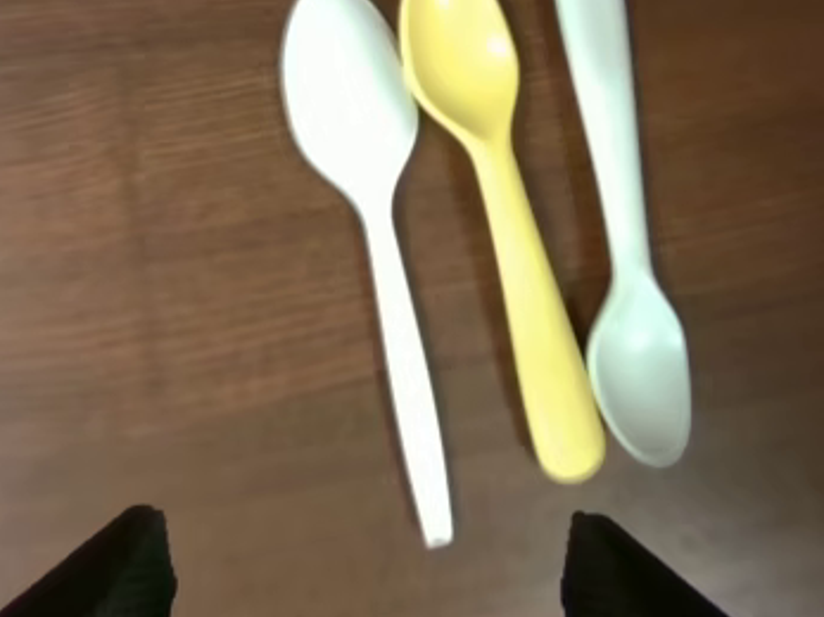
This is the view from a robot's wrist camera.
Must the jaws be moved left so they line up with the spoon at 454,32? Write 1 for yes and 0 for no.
0
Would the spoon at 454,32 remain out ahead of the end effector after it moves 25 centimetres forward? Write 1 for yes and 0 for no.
0
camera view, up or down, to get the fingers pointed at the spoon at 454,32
up
